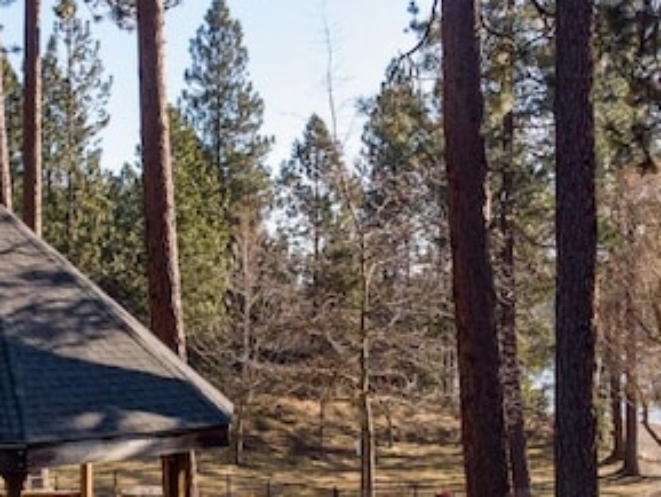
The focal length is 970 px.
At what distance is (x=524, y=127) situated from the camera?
21578mm

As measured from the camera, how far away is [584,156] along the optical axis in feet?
28.2

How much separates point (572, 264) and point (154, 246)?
5867 mm

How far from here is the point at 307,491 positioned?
25946 mm

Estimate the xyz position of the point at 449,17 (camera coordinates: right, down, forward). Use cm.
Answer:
(118, -236, 1068)

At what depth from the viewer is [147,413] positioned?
29.6 feet

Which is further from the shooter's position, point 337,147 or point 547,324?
point 547,324

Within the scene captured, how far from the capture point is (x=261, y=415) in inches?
1449

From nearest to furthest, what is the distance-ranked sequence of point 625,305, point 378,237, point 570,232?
point 570,232 < point 378,237 < point 625,305

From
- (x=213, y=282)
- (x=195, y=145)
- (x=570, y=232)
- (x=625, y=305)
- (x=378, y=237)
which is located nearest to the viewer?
(x=570, y=232)

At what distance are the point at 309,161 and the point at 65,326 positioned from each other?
3200 centimetres

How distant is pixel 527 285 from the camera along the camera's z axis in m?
23.7

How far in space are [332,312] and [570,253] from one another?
1326 cm

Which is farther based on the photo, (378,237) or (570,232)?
(378,237)

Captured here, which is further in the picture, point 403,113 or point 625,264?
point 625,264

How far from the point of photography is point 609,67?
506 inches

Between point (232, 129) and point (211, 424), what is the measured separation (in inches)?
1354

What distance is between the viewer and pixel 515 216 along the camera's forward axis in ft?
72.4

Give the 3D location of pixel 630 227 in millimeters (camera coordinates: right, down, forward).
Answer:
(7292, -425, 25649)

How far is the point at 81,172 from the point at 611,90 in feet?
75.0

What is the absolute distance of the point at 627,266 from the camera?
25226 mm

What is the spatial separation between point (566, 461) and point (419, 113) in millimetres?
9720

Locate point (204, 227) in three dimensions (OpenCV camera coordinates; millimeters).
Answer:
(-4527, -739, 34856)
